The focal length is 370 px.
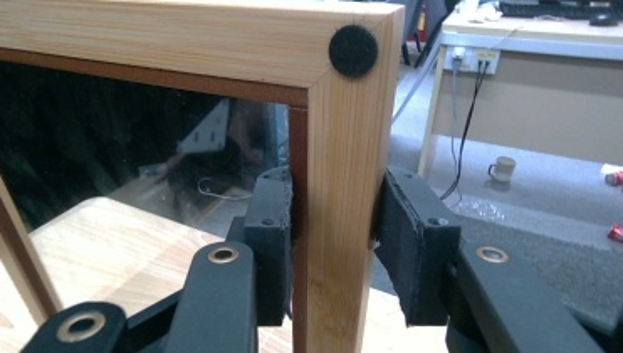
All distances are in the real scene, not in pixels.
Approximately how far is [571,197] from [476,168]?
42.1cm

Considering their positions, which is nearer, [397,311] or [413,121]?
[397,311]

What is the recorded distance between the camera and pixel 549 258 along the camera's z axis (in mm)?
1340

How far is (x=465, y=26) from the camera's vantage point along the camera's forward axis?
1211mm

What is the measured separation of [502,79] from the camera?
1.258 meters

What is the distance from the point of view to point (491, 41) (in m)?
1.204

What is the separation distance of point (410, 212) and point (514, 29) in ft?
4.417

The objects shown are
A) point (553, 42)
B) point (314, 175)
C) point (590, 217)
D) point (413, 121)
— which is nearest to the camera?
point (314, 175)

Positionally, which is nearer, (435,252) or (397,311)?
(435,252)

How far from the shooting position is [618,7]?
1282 millimetres

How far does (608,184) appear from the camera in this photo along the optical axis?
1749 mm

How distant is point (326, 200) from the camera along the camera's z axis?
0.090m

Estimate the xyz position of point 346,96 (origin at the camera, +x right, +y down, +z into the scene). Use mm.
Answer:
(8, -17, 79)

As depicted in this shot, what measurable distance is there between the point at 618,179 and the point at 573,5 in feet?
3.073

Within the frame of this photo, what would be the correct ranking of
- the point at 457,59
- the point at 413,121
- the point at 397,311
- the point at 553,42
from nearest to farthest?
the point at 397,311, the point at 553,42, the point at 457,59, the point at 413,121

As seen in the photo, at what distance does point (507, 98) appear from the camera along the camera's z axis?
128.4 cm

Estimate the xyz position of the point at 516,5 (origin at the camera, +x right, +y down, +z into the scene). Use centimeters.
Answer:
(74.5, -62.0, 132.3)

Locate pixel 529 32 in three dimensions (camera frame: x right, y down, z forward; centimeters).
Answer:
(68.8, -45.3, 114.9)

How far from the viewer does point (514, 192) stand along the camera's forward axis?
168.8 cm

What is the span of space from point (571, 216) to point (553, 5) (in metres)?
0.848

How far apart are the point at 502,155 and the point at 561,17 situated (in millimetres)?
826

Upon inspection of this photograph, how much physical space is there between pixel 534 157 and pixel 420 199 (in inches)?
87.14

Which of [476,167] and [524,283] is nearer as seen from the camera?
[524,283]
